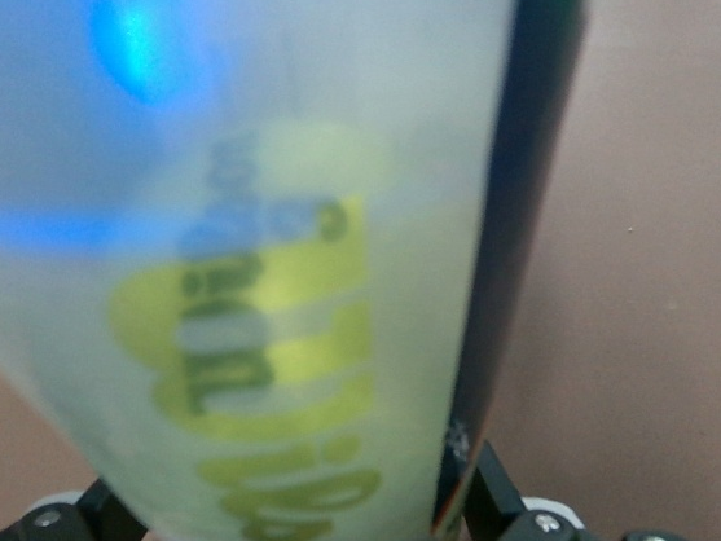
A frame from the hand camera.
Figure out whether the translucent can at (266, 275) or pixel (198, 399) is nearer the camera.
Pixel (198, 399), I think.
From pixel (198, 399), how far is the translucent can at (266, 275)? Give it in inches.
Around 1.8 in.
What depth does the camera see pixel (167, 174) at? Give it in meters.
It's about 0.191 m away.
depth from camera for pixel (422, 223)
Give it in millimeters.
The depth is 203 mm.
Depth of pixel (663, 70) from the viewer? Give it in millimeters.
Approximately 392 mm.
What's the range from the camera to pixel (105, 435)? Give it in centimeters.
I'd estimate 13.1 cm.
